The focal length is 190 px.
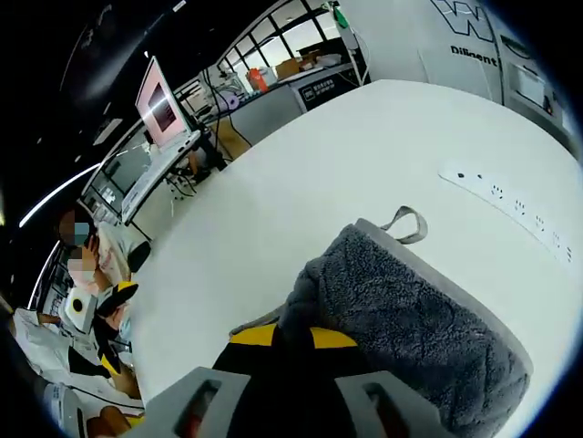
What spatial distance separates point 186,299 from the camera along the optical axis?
0.251 metres

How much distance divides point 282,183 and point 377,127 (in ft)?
0.774

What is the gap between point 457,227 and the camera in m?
0.150

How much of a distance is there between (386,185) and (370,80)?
2395mm

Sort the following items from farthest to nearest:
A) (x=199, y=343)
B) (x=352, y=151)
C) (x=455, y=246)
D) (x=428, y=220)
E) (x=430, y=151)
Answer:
(x=352, y=151) > (x=430, y=151) > (x=199, y=343) > (x=428, y=220) > (x=455, y=246)

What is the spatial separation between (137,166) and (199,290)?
6046 mm

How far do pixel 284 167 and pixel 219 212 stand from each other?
0.155 metres

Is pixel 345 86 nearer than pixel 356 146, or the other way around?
pixel 356 146

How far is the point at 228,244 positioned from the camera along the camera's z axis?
0.285 meters

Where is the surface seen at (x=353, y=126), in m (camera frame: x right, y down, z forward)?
(0.134, -0.239, 0.361)

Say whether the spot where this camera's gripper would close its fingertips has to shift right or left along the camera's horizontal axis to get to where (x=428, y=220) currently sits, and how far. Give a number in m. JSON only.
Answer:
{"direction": "right", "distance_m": 0.136}

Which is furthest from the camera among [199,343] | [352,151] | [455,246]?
[352,151]

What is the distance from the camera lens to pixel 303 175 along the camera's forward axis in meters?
0.312

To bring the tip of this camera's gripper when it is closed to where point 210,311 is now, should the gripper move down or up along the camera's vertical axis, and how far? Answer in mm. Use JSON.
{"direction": "down", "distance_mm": 45}

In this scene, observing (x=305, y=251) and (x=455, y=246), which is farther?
(x=305, y=251)

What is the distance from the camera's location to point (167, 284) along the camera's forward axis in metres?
0.296

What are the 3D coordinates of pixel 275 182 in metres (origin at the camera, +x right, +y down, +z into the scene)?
(-0.032, -0.094, 0.335)

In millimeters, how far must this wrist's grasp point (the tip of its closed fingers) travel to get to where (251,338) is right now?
50

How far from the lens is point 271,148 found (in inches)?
17.47

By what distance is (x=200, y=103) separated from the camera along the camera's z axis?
4042 millimetres

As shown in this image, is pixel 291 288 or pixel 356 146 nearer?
pixel 291 288

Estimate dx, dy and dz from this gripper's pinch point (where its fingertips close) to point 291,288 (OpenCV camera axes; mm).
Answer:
(-13, 2, 68)

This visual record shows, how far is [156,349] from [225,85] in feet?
14.177

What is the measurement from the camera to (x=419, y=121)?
0.287 meters

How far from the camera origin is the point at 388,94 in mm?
438

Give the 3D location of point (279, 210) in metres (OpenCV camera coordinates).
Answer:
(-0.021, -0.035, 0.282)

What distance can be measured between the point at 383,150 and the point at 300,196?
164 mm
